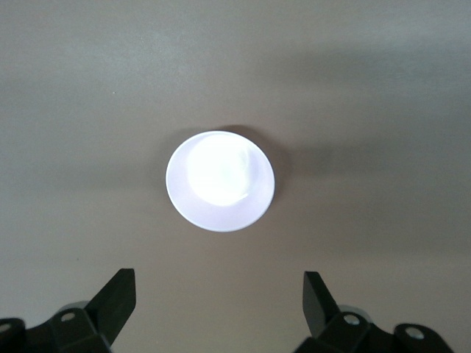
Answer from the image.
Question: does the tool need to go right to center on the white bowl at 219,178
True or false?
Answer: false

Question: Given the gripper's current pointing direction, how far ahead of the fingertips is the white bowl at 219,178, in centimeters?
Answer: 19

